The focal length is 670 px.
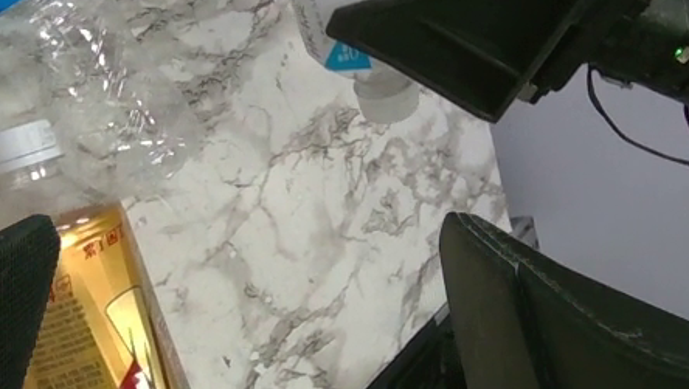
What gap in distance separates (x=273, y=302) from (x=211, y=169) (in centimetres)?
10.3

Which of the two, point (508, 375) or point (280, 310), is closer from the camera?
point (508, 375)

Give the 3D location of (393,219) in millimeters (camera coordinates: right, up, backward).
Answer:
(42, -21, -607)

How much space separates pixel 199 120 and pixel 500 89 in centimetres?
20.0

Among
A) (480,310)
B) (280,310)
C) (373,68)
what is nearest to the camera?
(480,310)

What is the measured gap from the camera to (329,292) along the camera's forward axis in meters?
0.515

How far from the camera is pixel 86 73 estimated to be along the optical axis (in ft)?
1.113

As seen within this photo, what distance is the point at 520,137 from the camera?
86.8 centimetres

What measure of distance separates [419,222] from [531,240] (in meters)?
0.292

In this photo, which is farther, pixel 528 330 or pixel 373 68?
pixel 373 68

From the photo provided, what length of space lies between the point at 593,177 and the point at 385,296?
1.265 feet

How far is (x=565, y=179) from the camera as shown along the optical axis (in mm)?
859

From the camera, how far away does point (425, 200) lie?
0.668m

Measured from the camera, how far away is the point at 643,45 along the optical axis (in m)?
0.283

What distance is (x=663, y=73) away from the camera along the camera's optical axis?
29.5 cm

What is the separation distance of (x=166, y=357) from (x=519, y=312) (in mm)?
213

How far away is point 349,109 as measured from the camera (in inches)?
22.15

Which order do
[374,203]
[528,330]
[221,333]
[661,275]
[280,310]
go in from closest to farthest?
[528,330], [221,333], [280,310], [374,203], [661,275]

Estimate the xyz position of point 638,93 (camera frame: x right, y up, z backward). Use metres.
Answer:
(0.330, 0.115, -0.786)

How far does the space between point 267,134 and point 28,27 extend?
0.189 metres

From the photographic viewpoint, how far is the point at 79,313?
0.258 metres

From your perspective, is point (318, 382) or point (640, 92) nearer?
point (318, 382)

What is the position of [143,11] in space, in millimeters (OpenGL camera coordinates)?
(-117, 107, -377)
